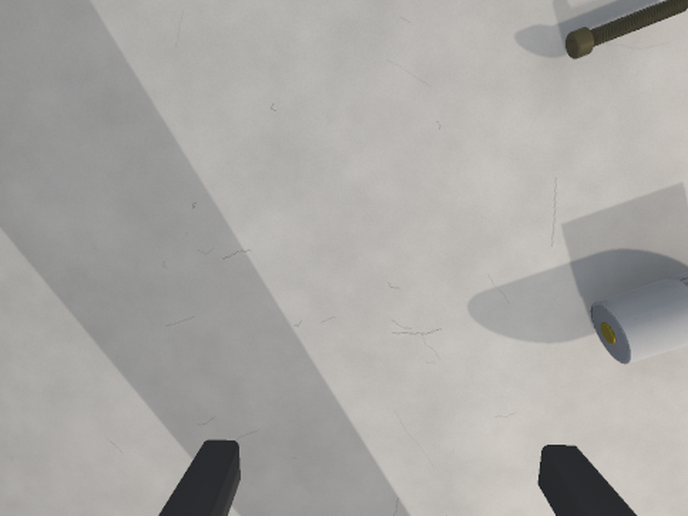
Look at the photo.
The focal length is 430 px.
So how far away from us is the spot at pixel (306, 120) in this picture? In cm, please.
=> 21.6 cm, roughly.
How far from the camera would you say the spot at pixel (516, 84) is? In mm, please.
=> 210 mm, roughly.
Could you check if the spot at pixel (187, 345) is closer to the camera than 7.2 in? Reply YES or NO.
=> NO
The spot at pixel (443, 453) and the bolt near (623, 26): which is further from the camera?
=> It would be the spot at pixel (443, 453).
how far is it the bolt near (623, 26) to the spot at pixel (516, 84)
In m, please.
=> That's roughly 0.050 m.
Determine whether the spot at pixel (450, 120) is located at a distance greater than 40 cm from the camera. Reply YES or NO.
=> NO
